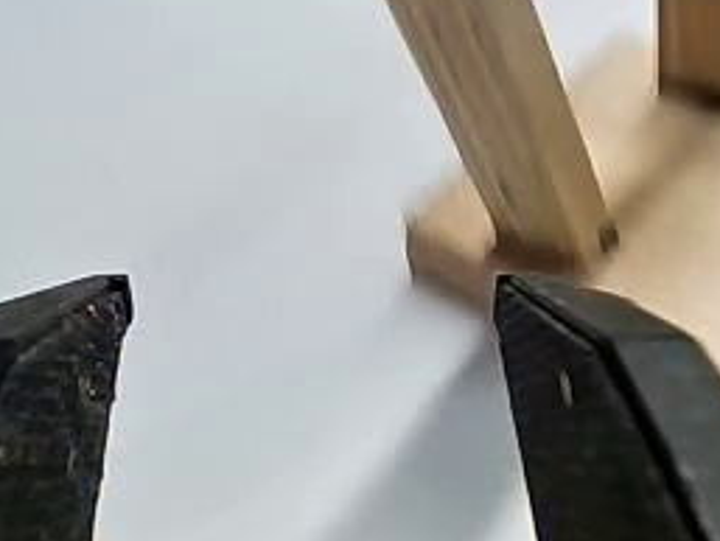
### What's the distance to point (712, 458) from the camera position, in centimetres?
6.3 centimetres

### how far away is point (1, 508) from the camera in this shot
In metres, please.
0.064 metres

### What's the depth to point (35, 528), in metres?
0.070 metres

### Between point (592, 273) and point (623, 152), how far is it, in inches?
2.3 inches

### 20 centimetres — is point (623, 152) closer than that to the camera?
Nope

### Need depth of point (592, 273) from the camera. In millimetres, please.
265 millimetres

